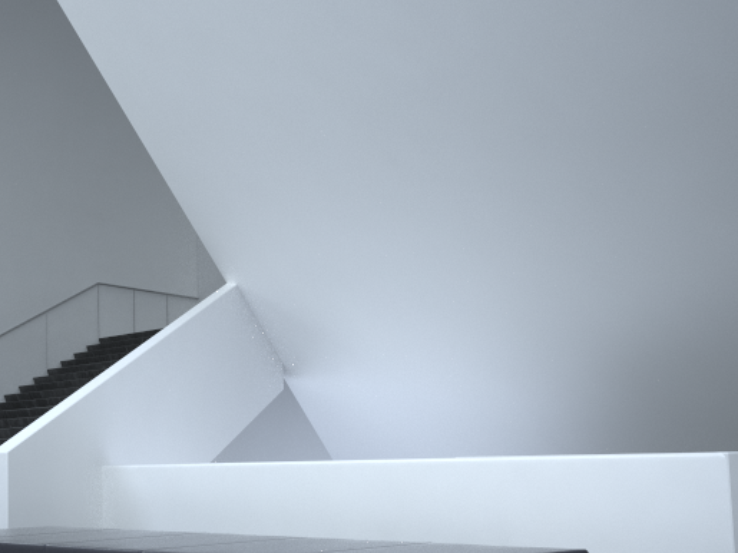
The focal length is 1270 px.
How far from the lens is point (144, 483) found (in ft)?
46.6

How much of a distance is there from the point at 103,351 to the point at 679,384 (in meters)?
12.6

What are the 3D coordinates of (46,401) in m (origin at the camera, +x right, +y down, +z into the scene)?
(-5.32, 2.07, 20.57)

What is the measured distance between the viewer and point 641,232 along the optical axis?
1211 centimetres

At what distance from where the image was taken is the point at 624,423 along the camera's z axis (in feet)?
49.7

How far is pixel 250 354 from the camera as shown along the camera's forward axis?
62.3 feet

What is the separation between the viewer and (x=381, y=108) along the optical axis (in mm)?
12974

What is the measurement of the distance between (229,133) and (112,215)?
10812 millimetres

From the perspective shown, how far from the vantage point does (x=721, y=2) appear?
9.45 metres

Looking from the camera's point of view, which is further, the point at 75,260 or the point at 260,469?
the point at 75,260

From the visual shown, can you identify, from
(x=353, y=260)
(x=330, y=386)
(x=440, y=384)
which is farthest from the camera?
(x=330, y=386)

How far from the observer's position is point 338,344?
1823cm

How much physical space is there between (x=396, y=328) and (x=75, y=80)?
11163 millimetres

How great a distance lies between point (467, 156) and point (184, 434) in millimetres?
6252

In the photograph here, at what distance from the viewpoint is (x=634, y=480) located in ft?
32.2

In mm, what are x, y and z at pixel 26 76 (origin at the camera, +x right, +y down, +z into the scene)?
(-6453, -3776, 23610)

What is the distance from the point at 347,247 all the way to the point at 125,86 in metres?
3.46

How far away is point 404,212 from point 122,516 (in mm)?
4762

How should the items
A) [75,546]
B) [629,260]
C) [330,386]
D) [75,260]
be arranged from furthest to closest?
[75,260], [330,386], [629,260], [75,546]

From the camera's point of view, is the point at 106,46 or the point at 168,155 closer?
the point at 106,46

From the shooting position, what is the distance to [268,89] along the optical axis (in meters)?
13.9

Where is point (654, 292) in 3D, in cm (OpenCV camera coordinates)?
(277, 17, 1274)

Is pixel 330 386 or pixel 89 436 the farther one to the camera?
pixel 330 386
